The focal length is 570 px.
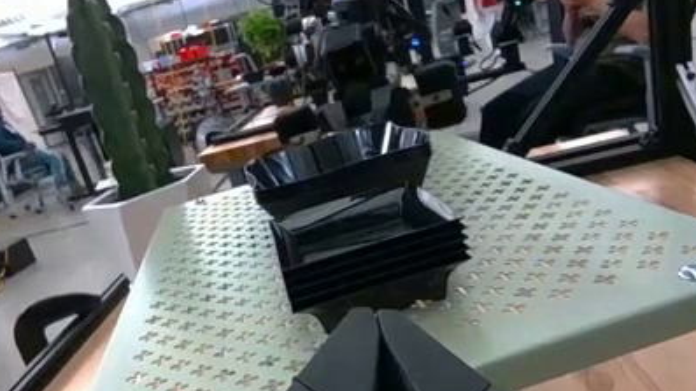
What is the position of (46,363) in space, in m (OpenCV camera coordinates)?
(-0.321, 0.179, 0.581)

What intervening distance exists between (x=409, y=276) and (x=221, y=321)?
87mm

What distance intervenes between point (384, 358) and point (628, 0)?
0.757 meters

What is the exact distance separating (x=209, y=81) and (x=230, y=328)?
4303 mm

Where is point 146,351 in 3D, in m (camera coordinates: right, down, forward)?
(-0.084, 0.065, 0.229)

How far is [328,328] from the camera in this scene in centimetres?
20.1

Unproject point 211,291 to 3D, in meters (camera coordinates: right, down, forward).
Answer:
(-0.066, 0.046, 0.268)

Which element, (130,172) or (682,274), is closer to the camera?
(682,274)

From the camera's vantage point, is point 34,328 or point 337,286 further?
point 34,328

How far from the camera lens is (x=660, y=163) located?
75.0cm

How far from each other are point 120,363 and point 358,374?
18.2 cm

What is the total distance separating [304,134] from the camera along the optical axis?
1.952 ft

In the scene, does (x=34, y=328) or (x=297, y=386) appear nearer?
(x=297, y=386)

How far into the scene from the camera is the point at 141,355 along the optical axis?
8.92 inches

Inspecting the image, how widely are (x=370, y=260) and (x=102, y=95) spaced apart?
1.755ft

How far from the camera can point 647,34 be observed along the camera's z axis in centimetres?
72.9

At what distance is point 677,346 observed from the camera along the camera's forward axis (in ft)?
1.296

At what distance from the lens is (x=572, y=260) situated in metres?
0.217

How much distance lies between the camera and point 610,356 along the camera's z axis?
0.174 meters

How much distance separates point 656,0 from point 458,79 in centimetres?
32.2

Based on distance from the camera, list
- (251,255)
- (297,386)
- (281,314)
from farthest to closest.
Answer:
(251,255) → (281,314) → (297,386)

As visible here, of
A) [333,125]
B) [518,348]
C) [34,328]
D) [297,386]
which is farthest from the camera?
[34,328]

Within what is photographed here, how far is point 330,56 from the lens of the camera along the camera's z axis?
0.571m
